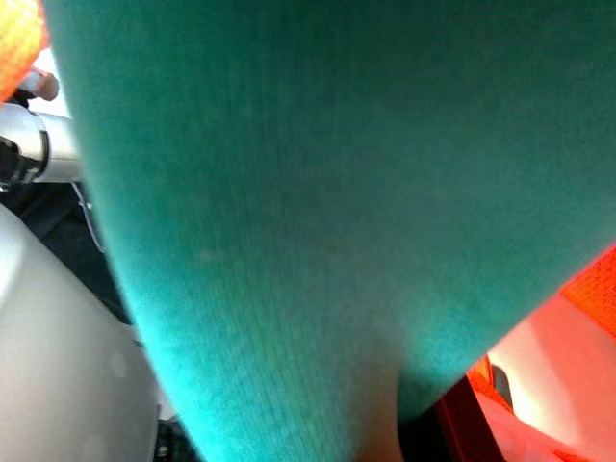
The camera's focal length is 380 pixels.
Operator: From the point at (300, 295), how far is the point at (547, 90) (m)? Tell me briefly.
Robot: roughly 0.049 m
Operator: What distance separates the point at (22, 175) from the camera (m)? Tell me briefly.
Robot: Depth: 0.317 m.
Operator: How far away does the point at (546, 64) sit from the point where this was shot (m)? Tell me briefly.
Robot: Maybe 0.057 m.
